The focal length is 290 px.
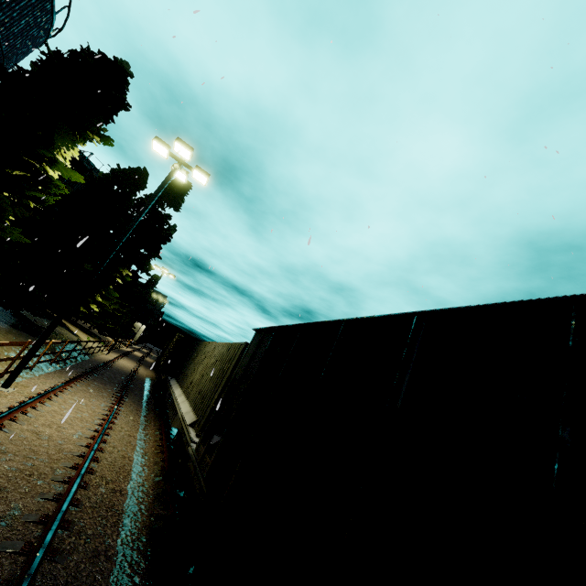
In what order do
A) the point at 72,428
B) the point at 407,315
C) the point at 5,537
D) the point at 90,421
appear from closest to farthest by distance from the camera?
the point at 407,315, the point at 5,537, the point at 72,428, the point at 90,421

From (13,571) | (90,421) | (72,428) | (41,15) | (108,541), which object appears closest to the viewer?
(13,571)

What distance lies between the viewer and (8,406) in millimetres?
7527

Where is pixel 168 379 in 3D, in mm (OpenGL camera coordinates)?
(-7638, -5288, -17906)

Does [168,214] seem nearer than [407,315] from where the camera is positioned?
No

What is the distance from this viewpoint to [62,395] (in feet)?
34.7

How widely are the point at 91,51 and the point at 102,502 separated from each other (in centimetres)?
1203

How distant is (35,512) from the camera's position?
4602mm

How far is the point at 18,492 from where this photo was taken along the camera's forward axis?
16.0 ft

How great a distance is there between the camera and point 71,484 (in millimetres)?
5598

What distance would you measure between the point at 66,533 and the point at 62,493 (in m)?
0.99

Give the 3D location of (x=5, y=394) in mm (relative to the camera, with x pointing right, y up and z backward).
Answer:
(-8327, -2935, -8500)

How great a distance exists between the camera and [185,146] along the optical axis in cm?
1108

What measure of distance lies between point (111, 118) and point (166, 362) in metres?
21.1

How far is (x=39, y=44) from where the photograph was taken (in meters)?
14.8

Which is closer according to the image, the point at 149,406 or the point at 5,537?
the point at 5,537

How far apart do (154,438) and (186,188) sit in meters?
26.8

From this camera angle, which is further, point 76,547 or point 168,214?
point 168,214

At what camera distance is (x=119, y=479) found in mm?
6949

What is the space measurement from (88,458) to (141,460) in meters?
2.43

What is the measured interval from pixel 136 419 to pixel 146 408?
2835 millimetres

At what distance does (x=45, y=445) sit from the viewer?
6.70m

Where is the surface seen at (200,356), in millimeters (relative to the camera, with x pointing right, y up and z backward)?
(-4264, -2949, -13578)
